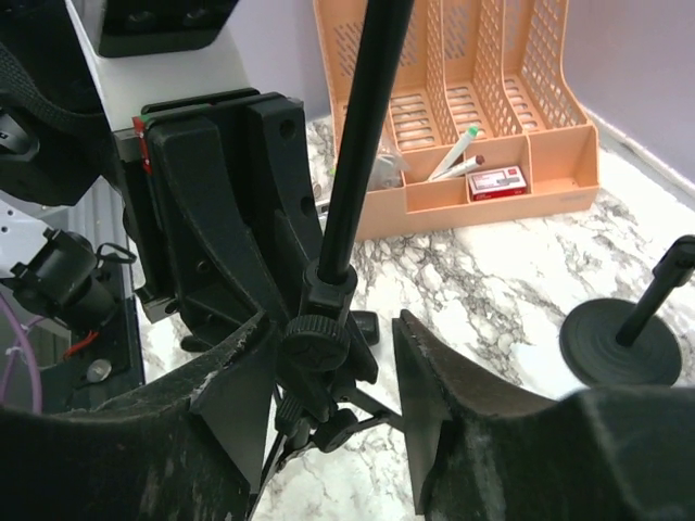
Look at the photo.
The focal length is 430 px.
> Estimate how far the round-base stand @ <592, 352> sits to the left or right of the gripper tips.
Roughly 25 centimeters right for the round-base stand @ <592, 352>.
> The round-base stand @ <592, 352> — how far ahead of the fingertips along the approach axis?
Something like 13 centimeters.
